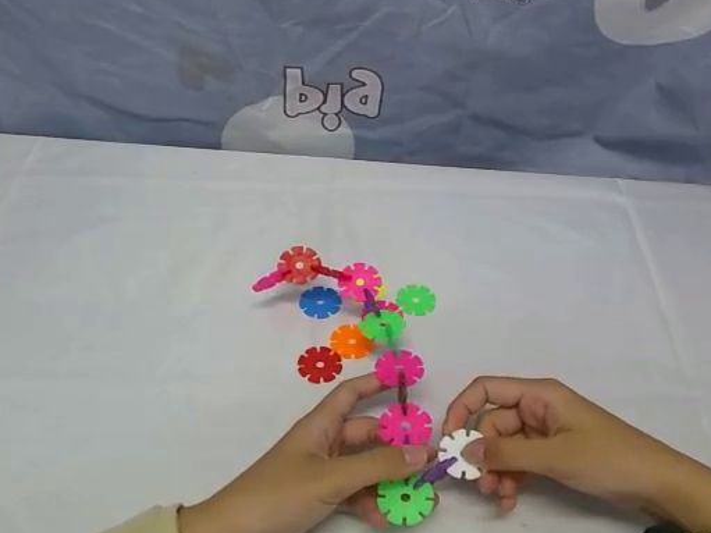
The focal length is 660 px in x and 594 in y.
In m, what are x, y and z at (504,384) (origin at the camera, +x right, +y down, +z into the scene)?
(0.091, 0.080, 0.395)

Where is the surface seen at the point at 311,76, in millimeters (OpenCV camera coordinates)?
(-41, -199, 622)

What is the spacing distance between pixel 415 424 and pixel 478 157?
404mm

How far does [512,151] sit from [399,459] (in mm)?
451

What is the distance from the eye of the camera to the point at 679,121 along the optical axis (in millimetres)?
598

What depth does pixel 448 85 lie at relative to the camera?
62.9cm

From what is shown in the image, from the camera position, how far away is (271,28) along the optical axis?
57.9cm

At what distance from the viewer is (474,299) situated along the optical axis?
53.0 cm

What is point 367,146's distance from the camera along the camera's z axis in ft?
2.26

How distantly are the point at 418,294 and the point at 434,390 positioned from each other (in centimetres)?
9.3

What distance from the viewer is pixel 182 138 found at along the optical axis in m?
0.69

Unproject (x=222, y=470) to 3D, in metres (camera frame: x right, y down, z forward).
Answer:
(-0.084, 0.145, 0.427)

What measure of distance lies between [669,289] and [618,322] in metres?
0.06

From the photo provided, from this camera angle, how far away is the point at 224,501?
13.94 inches

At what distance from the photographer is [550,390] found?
0.38 meters

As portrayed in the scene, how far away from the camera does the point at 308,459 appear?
0.36m
